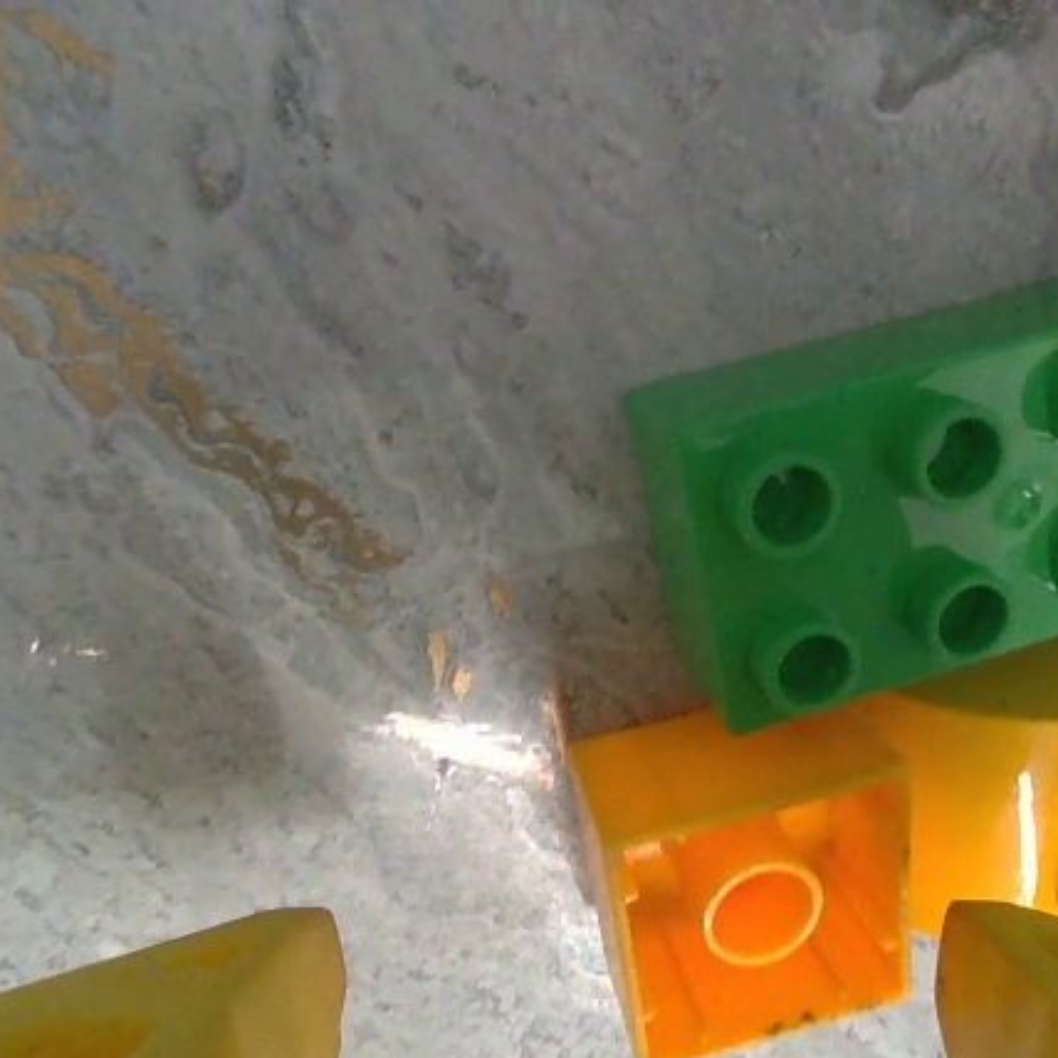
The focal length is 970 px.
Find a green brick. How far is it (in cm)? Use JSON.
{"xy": [893, 505], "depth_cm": 8.8}
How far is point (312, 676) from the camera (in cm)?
10.2
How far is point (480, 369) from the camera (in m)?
0.094
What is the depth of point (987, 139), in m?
0.097
